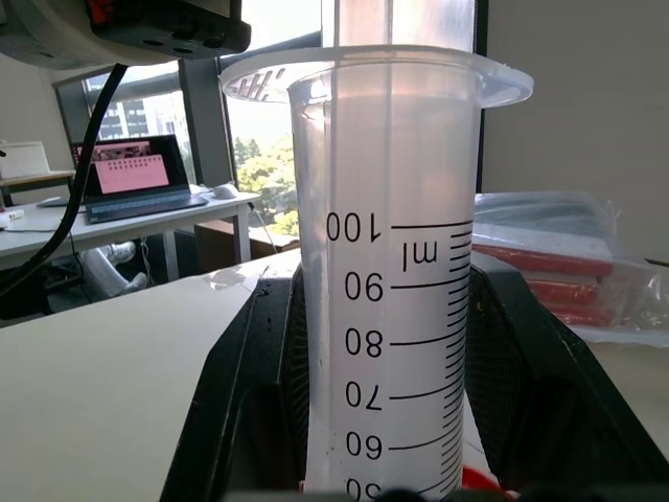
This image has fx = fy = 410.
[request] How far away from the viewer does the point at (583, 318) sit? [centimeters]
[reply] Close to 33.9 cm.
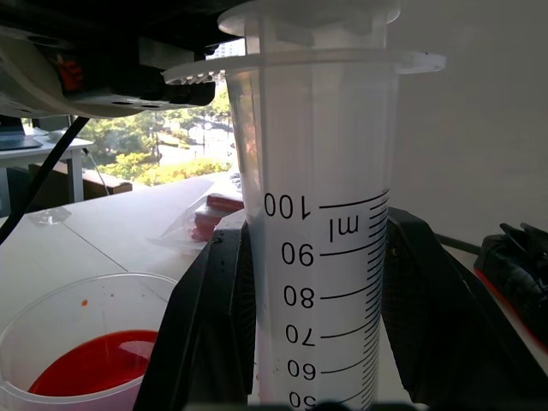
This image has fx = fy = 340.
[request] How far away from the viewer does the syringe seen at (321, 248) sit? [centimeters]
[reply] Close to 7.1 cm.
